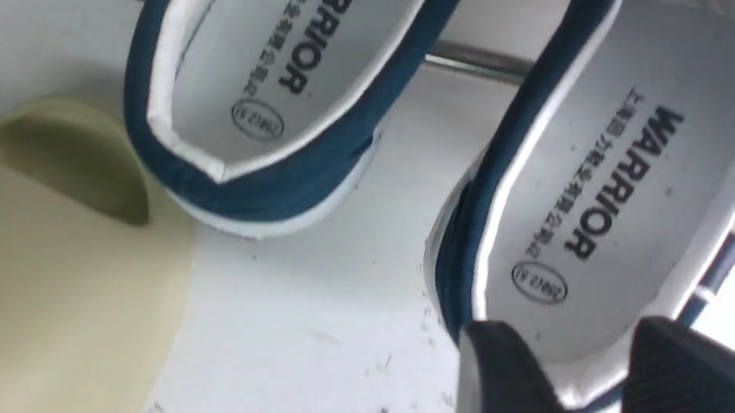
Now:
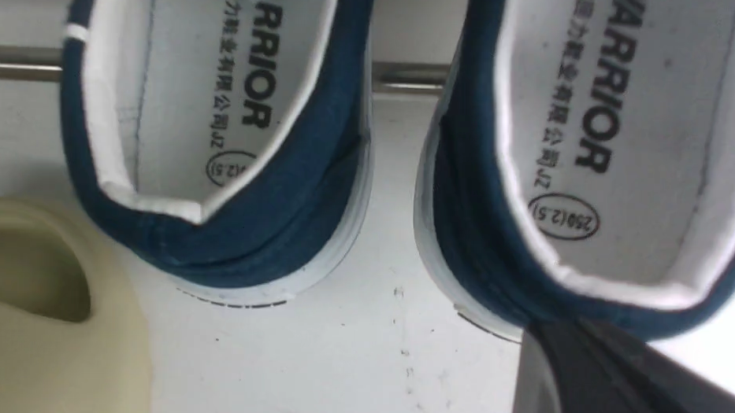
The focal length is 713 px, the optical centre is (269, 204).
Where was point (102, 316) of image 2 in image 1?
[157, 225]
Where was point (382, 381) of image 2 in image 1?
[400, 315]
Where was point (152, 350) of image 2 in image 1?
[191, 258]
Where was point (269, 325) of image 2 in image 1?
[305, 251]
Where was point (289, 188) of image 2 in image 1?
moved
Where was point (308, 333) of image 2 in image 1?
[339, 263]
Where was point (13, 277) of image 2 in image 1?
[70, 171]
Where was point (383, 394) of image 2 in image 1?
[399, 326]
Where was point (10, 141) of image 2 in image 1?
[71, 36]
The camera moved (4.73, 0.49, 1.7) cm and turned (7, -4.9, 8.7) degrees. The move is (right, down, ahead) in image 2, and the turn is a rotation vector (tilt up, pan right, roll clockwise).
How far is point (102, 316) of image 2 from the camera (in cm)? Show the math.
Same point in image 1: (157, 225)
Lens distortion: small
With the camera's turn undone = (157, 225) rotated by (-7, 4.9, -8.7) degrees = (229, 324)
Disparity in x = 229 - 102 = 127 px
Pixels from centre = 229 - 269 = -40 px
Depth = (focal length * move right - pixels from centre * move ahead) / disparity = (713 * 4.73 - (-40) * 1.7) / 127 = (3372.49 - (-68)) / 127 = 3440.49 / 127 = 27.1 cm
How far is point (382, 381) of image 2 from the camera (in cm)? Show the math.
Same point in image 1: (400, 315)
Lens distortion: small
With the camera's turn undone = (400, 315) rotated by (-7, 4.9, -8.7) degrees = (491, 382)
Disparity in x = 491 - 382 = 109 px
Pixels from centre = 491 - 269 = 222 px
Depth = (focal length * move right - pixels from centre * move ahead) / disparity = (713 * 4.73 - 222 * 1.7) / 109 = (3372.49 - 377.4) / 109 = 2995.09 / 109 = 27.5 cm
